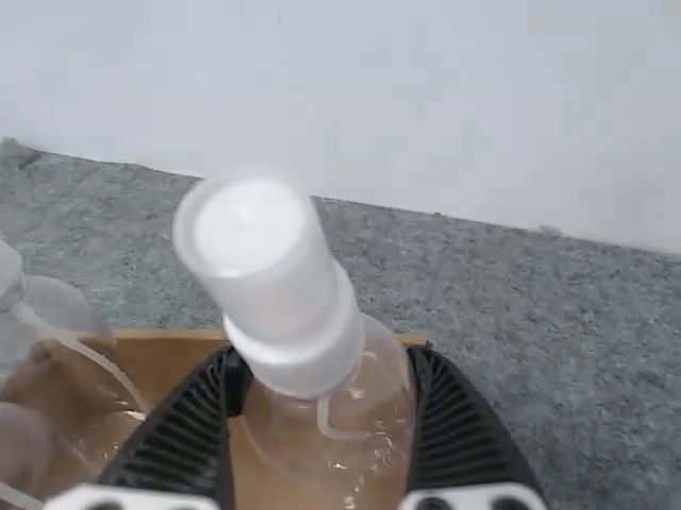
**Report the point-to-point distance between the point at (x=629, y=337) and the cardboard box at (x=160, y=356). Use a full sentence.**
In the real scene, the point at (x=629, y=337) and the cardboard box at (x=160, y=356) are separated by 22.4 cm, point to point.

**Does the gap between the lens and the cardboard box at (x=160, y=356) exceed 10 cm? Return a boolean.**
true

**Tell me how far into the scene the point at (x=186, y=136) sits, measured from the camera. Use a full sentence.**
The estimated depth of the point at (x=186, y=136) from the camera is 33.3 cm.

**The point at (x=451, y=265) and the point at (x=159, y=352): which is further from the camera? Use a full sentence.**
Of the two, the point at (x=451, y=265) and the point at (x=159, y=352), the farther is the point at (x=451, y=265).

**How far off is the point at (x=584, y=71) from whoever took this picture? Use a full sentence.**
Judging by eye, the point at (x=584, y=71) is 23.3 cm from the camera.

